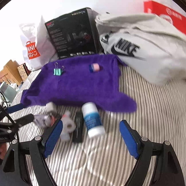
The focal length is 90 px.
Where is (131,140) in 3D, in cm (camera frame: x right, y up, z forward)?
(3.9, -4.7, 7.3)

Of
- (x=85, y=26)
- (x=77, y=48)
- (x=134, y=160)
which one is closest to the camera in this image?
(x=134, y=160)

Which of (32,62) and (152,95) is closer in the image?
(152,95)

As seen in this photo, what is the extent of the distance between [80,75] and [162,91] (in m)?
0.285

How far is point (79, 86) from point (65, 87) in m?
0.048

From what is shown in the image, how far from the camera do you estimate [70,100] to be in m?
0.214

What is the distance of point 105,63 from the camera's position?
12.60 inches

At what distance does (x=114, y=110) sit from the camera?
0.202m

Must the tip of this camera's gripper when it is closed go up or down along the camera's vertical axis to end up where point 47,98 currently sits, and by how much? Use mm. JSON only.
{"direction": "up", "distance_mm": 28}

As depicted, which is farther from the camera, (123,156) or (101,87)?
(101,87)

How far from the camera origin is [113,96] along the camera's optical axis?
0.193 meters

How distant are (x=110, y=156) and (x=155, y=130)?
0.119 meters

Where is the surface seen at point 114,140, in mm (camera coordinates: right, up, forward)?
(48, -103, 168)

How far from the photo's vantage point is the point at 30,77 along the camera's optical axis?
0.427 m

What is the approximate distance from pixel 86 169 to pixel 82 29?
0.463 metres

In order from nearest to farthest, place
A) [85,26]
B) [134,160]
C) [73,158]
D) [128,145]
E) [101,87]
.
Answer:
[128,145] → [134,160] → [73,158] → [101,87] → [85,26]

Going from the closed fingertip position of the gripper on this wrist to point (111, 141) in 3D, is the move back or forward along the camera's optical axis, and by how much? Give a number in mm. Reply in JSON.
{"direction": "forward", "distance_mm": 41}

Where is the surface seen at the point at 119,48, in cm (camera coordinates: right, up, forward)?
(9.2, 15.3, 26.2)

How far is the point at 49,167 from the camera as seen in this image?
0.140m

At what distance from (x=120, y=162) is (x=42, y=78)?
0.416 m

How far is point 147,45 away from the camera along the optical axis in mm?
181

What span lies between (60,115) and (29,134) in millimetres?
135

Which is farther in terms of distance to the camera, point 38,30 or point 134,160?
point 38,30

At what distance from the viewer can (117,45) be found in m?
0.265

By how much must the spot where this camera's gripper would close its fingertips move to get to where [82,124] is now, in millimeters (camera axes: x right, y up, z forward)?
(-23, -32, 75)

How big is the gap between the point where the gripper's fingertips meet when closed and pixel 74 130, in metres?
0.087

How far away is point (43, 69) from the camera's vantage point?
0.362 metres
